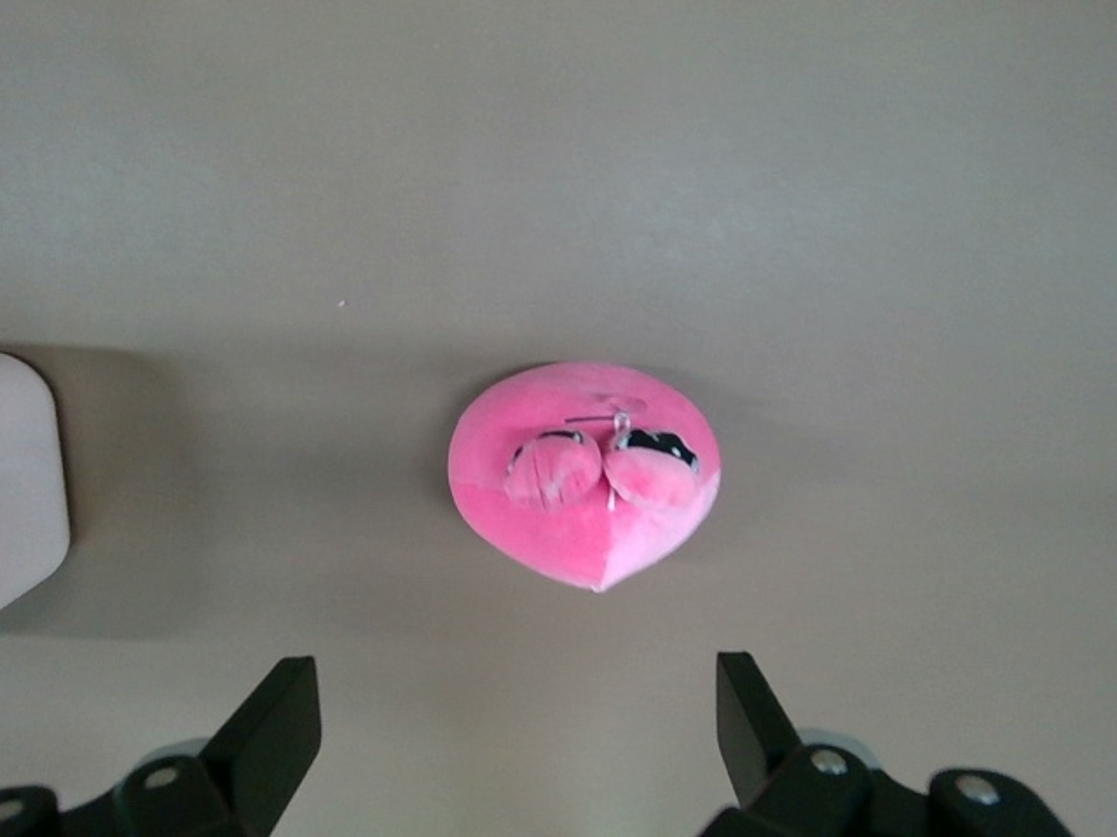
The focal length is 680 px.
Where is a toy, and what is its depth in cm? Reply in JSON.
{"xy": [583, 476], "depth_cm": 36.5}
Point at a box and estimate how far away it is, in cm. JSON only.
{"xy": [28, 473], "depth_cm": 50.2}
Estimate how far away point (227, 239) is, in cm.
51.7
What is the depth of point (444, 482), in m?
0.55
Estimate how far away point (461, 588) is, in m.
0.57
